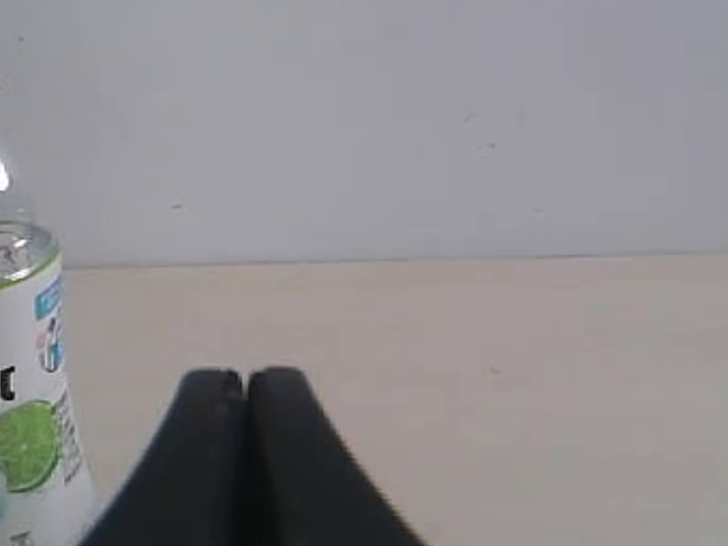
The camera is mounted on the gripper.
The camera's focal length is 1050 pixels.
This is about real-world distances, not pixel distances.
(1) dist point (157, 159) to point (716, 215)? Spell it out.
Solution: Fourteen inches.
(2) Which is the closer of the two, point (264, 420) or point (662, 65)?
Solution: Point (264, 420).
(3) In this picture, how far from the camera is point (677, 410)? Spell it out.
Solution: Twenty-two inches.
(4) Point (716, 215) is how far from the camera? Spell it out.
Solution: Twenty-eight inches.
(5) For this image, determine the depth of point (114, 112). Spell it out.
Solution: Twenty-seven inches.
(6) Depth estimate for point (33, 245), please. Spell it out.
Solution: Sixteen inches.
(7) What distance separates point (157, 159) from the camera? Spell it out.
Solution: Twenty-seven inches.
